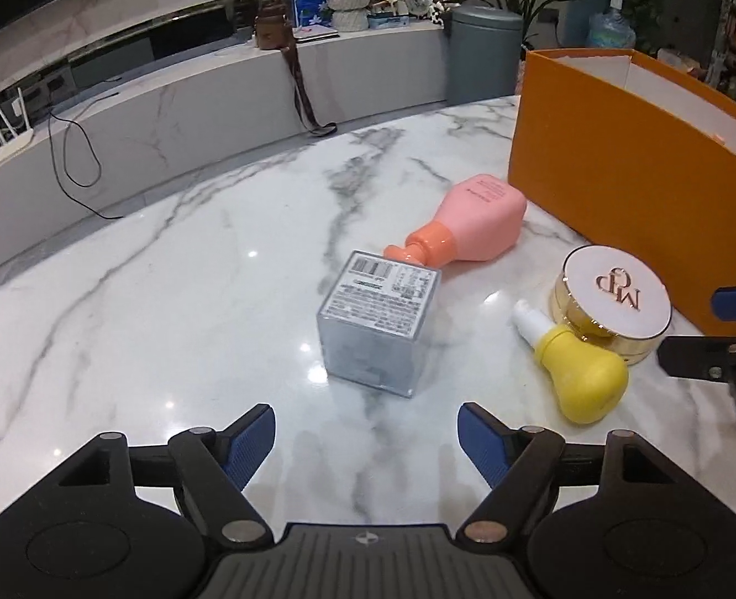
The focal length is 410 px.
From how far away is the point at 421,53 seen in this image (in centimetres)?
124.4

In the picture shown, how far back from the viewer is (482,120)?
0.405 m

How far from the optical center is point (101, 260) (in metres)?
0.283

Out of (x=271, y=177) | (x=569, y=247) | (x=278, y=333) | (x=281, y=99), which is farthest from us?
(x=281, y=99)

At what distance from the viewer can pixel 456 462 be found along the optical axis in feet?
0.573

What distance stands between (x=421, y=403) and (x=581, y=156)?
0.196 metres

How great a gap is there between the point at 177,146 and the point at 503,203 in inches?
44.34

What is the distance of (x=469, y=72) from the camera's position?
1.200 metres

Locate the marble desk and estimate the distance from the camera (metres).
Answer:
(154,298), 0.252 metres

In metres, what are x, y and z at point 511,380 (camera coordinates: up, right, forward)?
(-0.041, 0.074, 0.202)

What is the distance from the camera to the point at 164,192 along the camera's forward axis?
3.568 ft

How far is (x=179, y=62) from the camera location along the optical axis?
110.0 centimetres

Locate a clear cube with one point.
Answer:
(378, 326)

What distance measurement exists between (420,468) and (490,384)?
2.27 inches

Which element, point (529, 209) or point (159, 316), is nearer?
point (159, 316)

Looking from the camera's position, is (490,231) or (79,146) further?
(79,146)

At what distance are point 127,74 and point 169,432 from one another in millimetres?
1406

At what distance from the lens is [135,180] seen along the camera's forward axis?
3.475 ft

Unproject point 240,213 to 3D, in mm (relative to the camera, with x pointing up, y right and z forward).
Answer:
(67, -100, 307)
